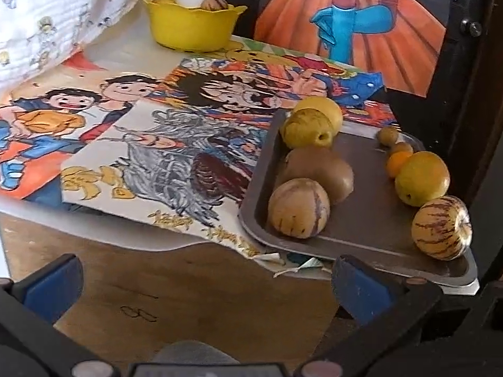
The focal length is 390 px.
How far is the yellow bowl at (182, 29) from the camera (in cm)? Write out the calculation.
Physical size ≈ 16.9 cm
Edge pixels: (149, 24), (233, 30)
Size in pixels = √((233 − 149)² + (30 − 24)²) = 84 px
Depth = focal length × physical size ÷ size in pixels = 390 × 16.9 ÷ 84 = 78.5 cm
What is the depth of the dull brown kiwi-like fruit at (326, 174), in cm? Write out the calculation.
Physical size ≈ 6.5 cm
Edge pixels: (286, 156), (353, 186)
Size in pixels = √((353 − 286)² + (186 − 156)²) = 73 px
Depth = focal length × physical size ÷ size in pixels = 390 × 6.5 ÷ 73 = 34.7 cm
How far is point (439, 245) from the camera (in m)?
0.266
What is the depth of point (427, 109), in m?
1.144
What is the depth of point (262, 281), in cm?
41.5
